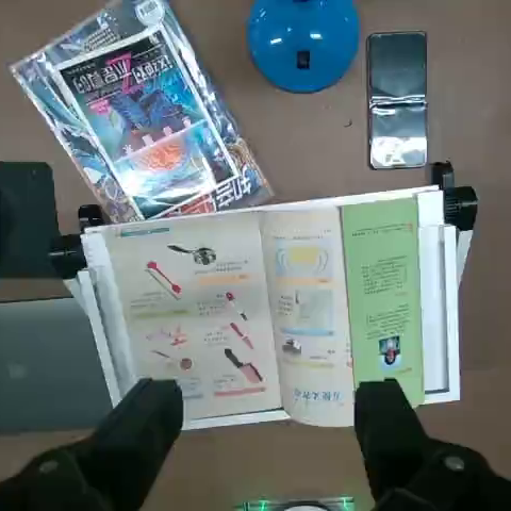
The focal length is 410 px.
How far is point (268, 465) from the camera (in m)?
0.662
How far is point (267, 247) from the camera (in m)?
0.439
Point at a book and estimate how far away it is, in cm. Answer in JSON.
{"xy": [275, 308], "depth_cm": 45.3}
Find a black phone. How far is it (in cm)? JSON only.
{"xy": [395, 53], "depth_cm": 51.7}
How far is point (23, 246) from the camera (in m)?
0.573
